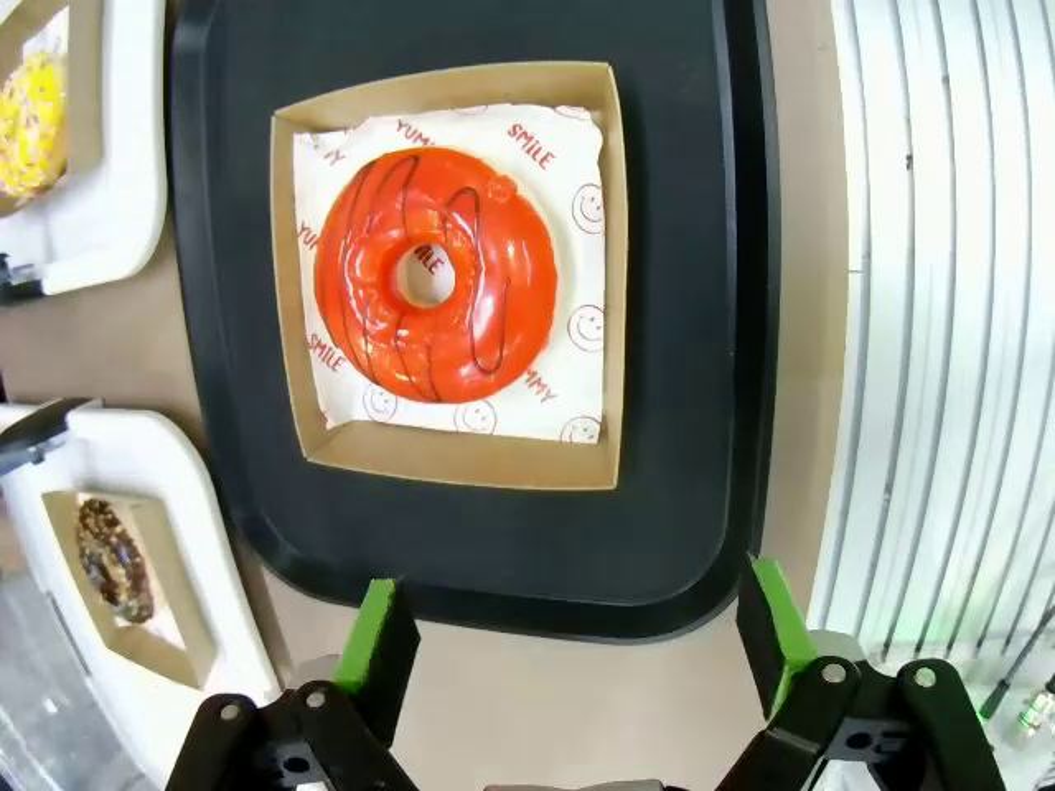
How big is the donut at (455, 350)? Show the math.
True span ≈ 9.3 cm
Edges: (436, 149), (436, 402)
Span in the image = 402 - 149 = 253 px
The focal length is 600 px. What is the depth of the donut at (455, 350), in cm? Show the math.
Distance from the camera = focal length × true span / span in the image = 600 × 9.3 / 253 = 22.1 cm
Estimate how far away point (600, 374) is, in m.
0.226
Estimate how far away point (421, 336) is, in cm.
21.2
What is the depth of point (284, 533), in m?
0.305
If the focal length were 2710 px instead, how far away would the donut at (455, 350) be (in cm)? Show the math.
Distance from the camera = focal length × true span / span in the image = 2710 × 9.3 / 253 = 99.6 cm
